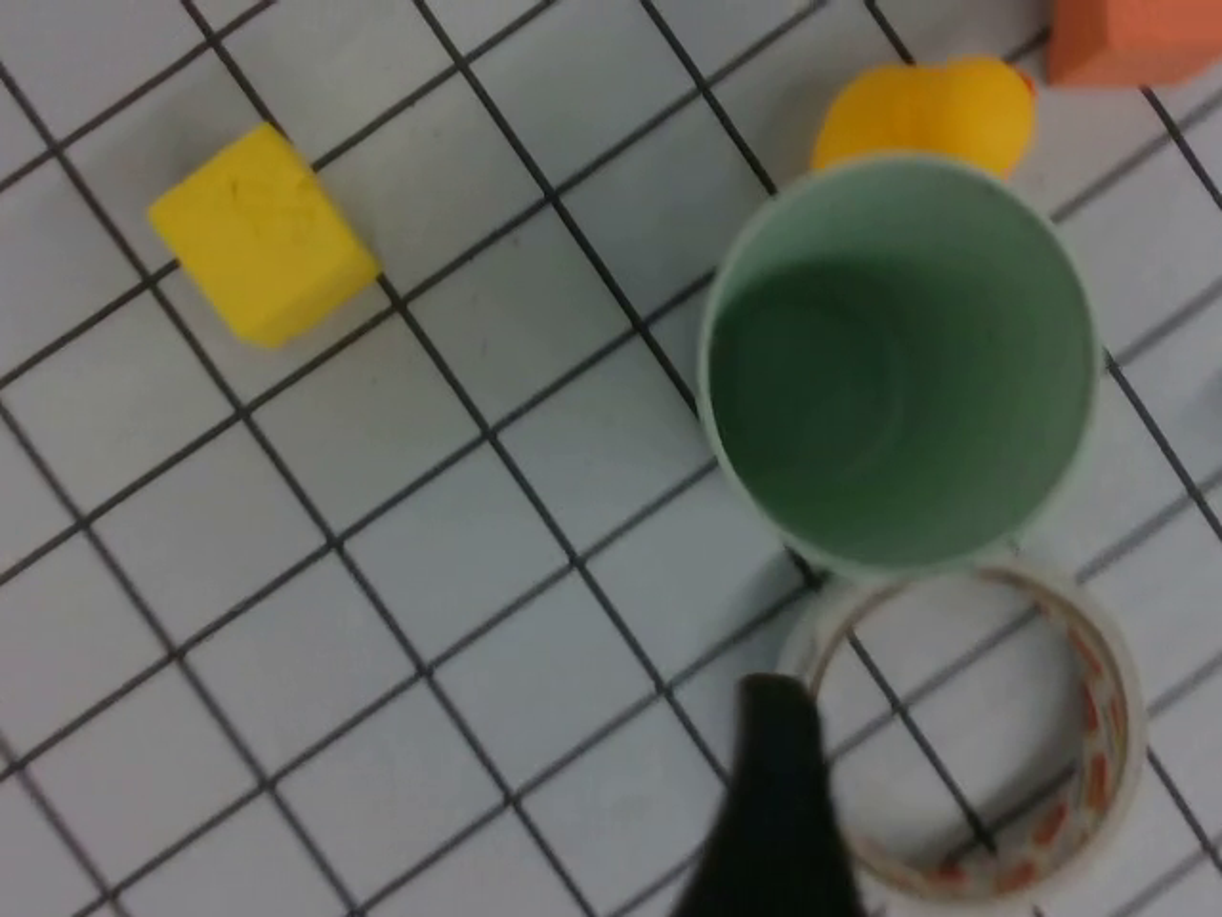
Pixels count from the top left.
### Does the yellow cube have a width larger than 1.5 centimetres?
yes

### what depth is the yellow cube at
~28.0 centimetres

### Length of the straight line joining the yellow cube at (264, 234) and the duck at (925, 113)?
~15.9 centimetres

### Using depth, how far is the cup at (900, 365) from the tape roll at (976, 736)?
~10.1 centimetres

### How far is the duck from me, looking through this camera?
~27.5 centimetres

